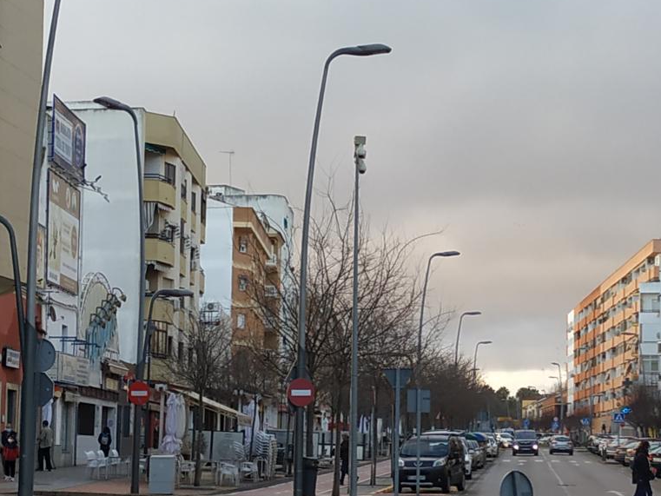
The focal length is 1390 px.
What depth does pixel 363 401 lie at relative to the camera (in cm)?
7239

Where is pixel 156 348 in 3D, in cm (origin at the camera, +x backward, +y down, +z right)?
(-7387, 533, -917)

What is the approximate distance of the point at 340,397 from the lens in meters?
42.4

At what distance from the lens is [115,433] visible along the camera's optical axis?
65720 millimetres

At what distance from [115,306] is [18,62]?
114 feet

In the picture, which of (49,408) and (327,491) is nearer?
(327,491)

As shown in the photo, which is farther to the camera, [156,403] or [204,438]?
[156,403]

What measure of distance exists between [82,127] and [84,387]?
1087 cm

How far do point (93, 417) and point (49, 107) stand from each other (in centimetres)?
1565

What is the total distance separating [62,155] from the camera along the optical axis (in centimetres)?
5362

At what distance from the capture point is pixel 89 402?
199ft

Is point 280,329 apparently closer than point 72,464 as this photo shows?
Yes

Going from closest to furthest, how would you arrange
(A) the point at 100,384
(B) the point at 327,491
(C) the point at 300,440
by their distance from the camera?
(C) the point at 300,440 → (B) the point at 327,491 → (A) the point at 100,384

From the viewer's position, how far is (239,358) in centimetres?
6832

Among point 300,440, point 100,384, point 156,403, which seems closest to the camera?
point 300,440

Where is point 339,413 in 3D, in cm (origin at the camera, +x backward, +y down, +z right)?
(-4102, 488, 25)

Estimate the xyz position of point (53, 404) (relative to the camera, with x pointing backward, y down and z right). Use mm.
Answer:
(-54635, 6103, -10794)

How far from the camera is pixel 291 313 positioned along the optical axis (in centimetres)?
4290

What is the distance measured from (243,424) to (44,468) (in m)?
23.1

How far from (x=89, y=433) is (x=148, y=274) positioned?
14757 mm

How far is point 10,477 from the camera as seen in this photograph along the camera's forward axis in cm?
4395

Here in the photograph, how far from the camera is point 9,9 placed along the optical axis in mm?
30245

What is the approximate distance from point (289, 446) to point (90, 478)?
48.7 ft
